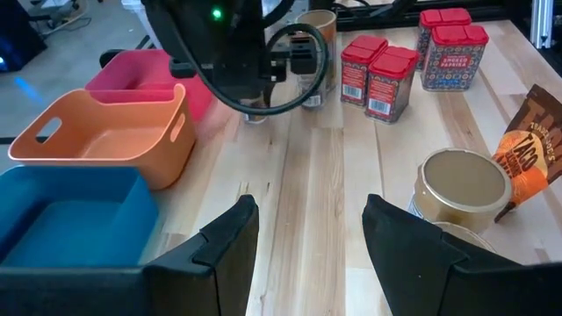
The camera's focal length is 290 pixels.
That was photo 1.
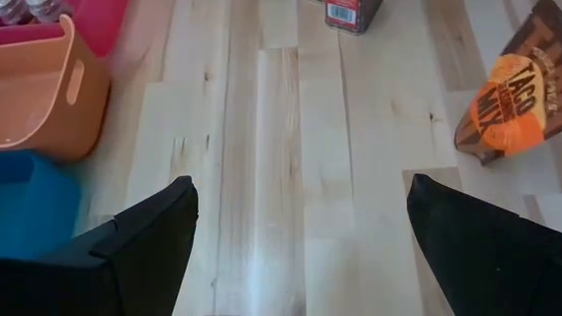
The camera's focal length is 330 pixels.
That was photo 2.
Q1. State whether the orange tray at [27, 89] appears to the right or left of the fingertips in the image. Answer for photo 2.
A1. left

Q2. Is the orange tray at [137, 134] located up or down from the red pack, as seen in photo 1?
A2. down

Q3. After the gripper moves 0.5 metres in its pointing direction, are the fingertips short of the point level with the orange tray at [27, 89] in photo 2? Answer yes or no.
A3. no

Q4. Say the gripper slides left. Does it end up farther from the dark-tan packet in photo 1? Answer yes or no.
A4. yes

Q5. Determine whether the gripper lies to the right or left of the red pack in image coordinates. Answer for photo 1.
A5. left

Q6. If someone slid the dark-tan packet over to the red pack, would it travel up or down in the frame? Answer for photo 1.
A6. up

